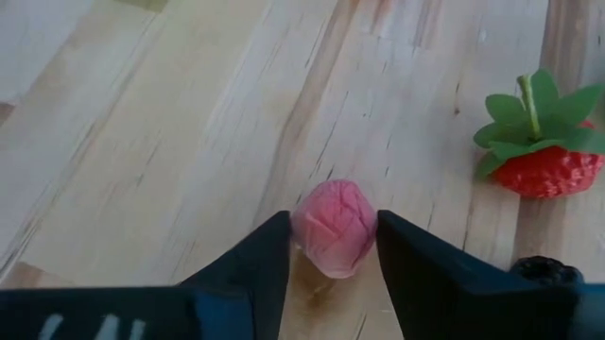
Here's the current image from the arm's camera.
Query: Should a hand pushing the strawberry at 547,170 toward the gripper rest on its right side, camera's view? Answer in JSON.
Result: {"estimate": "yes"}
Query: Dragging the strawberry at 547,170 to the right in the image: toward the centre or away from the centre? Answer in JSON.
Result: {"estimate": "away from the centre"}
